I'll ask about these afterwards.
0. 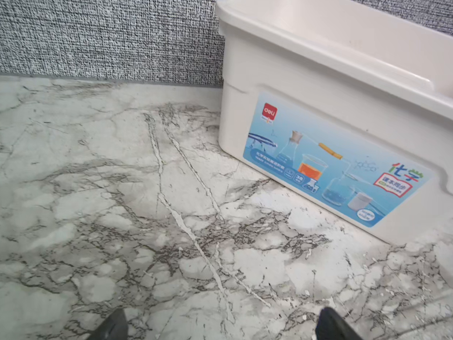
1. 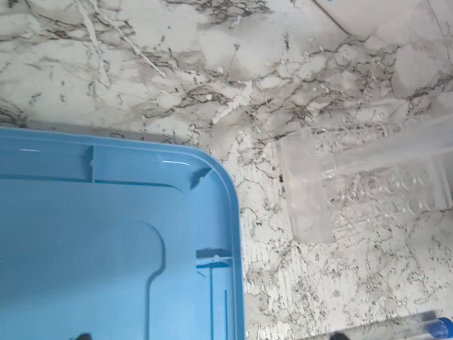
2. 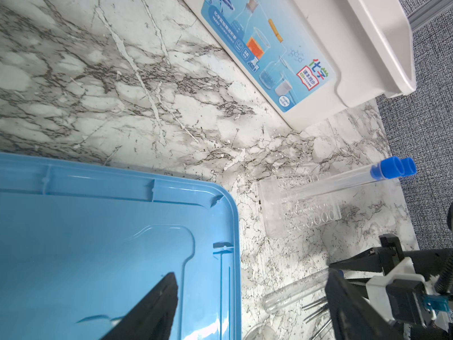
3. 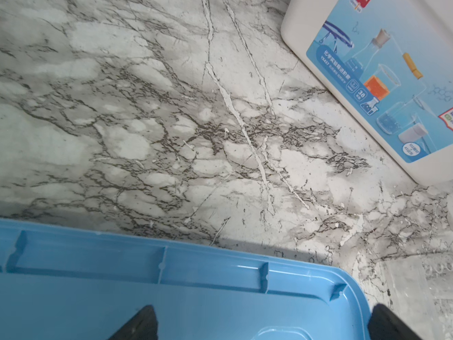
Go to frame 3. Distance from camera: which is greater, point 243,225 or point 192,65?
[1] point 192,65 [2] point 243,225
1

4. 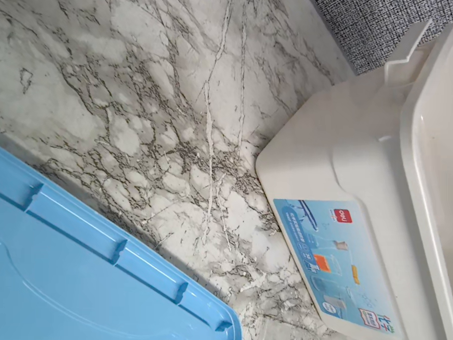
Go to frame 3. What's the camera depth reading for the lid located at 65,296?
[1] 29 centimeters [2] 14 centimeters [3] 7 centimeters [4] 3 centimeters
2

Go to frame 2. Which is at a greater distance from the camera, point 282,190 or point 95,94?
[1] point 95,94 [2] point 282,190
2

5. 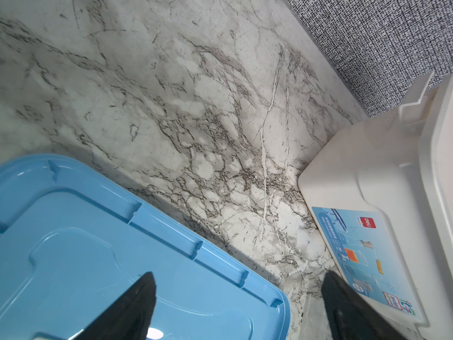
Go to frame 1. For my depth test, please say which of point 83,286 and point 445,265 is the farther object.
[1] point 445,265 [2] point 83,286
1

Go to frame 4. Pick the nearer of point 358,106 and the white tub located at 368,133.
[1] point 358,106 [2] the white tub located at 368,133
2

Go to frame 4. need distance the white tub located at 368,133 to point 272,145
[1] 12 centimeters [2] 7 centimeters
1

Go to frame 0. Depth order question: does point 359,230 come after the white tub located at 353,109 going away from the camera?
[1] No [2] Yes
2

